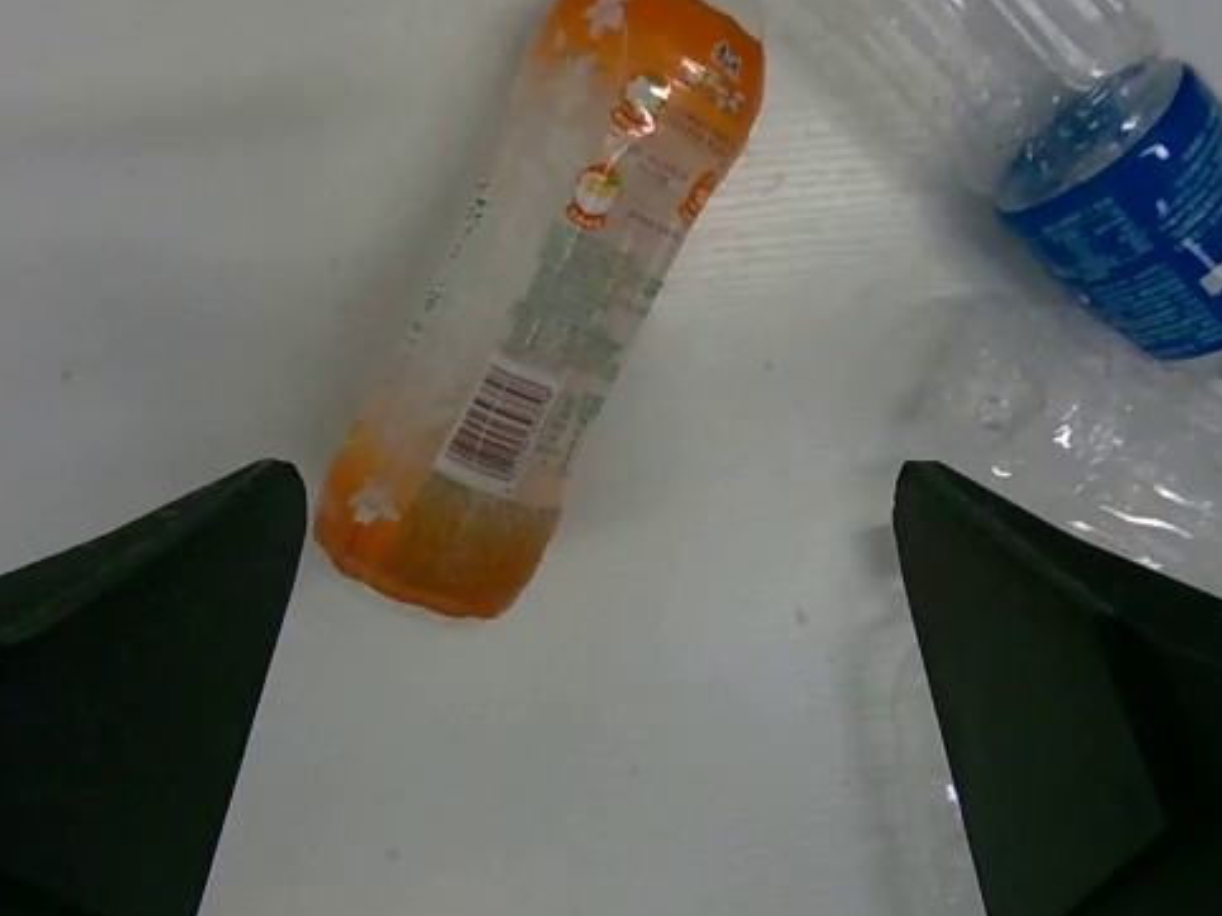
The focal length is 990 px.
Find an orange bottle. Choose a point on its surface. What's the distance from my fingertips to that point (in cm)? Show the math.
Where the fingertips would meet: pixel (595, 482), depth ≈ 14.9 cm
Orange bottle: pixel (636, 105), depth ≈ 25.0 cm
Ahead = object depth − fingertip depth = 25.0 − 14.9 = 10.1 cm
Right of the fingertips ≈ 0.6 cm
Down from the fingertips ≈ -8.4 cm
Straight-line distance = √(ahead² + right² + down²) = √(10.1² + 0.6² + (-8.4)²) = 13.2 cm
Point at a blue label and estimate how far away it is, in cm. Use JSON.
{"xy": [1180, 244], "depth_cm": 27.1}
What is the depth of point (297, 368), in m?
0.307
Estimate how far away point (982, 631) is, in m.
0.114
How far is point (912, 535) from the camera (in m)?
0.142
